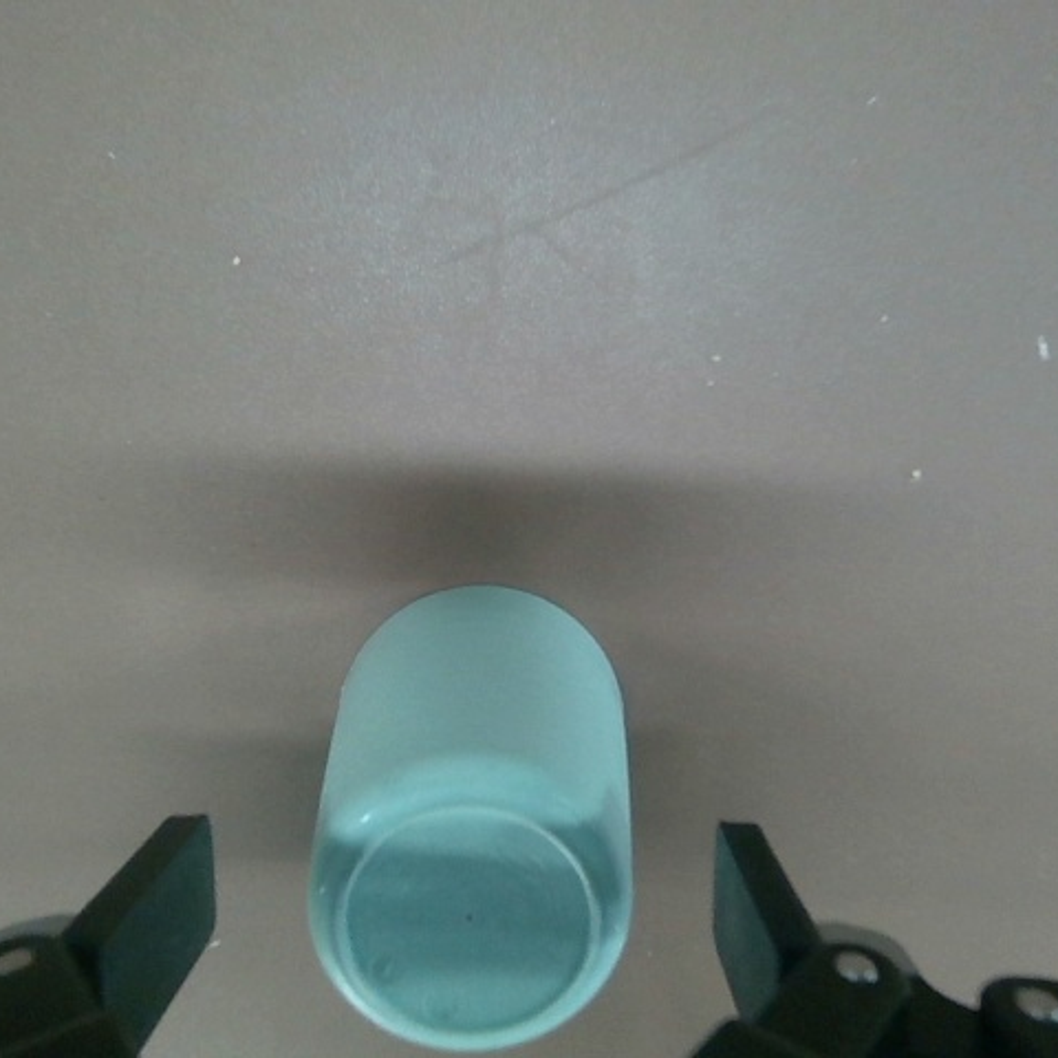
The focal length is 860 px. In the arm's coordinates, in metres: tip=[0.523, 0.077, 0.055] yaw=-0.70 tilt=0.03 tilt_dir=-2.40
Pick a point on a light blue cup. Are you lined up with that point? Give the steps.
Light blue cup: pixel (470, 854)
Going straight down, the gripper lands at: (471, 842)
Offset right in the picture: about 0.001 m
Offset up in the picture: about 0.011 m
Picture right, in the arm's axes = (cos(yaw), sin(yaw)) = (cos(-0.70), sin(-0.70)) = (0.765, -0.644)
Picture up, in the arm's axes = (-sin(yaw), cos(yaw)) = (0.644, 0.765)
Move = offset right * picture right + offset up * picture up = 0.001 * (0.765, -0.644) + 0.011 * (0.644, 0.765) = (0.008, 0.008) m
Goal = tip + move = (0.523, 0.077) + (0.008, 0.008) = (0.531, 0.085) m
Distance to move = sqrt(0.008^2 + 0.008^2) = 0.011 m
Lined up (within 0.02 m)? 0.011 < 0.02, so yes
